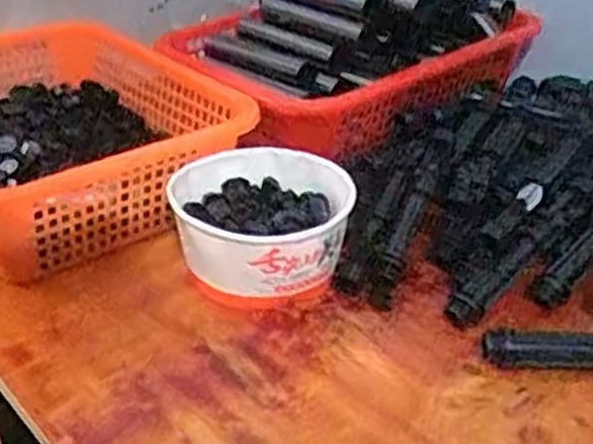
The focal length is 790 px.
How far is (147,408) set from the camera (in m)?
0.456

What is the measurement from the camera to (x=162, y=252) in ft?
1.961

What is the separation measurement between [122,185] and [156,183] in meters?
0.030

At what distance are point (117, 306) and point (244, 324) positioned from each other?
9.3 centimetres

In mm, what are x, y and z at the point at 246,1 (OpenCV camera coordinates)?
(-57, -252, 894)

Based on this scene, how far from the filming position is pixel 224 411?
1.495 ft

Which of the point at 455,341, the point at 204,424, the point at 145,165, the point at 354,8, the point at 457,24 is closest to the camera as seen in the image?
the point at 204,424

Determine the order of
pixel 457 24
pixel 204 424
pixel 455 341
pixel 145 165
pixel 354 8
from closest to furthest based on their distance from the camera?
pixel 204 424, pixel 455 341, pixel 145 165, pixel 354 8, pixel 457 24

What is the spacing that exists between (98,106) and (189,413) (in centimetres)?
42.2

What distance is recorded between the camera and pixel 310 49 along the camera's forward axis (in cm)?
74.7

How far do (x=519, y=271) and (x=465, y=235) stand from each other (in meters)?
0.067

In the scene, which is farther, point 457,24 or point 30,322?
point 457,24

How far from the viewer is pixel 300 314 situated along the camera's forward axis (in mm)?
535

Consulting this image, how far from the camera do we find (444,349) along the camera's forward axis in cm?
50.4

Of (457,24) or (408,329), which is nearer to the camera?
(408,329)

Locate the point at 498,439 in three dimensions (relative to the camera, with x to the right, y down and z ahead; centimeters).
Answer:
(11.1, 12.0, 43.7)

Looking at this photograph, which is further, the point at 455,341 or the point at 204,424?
the point at 455,341

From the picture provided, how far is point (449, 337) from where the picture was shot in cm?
51.2

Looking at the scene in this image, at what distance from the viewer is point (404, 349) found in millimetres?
505

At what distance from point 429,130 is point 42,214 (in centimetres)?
32.2

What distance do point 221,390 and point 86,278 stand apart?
15.7 centimetres

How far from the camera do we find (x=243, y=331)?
0.520m

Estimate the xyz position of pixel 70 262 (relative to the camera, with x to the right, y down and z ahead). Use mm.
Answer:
(-166, 30, 570)
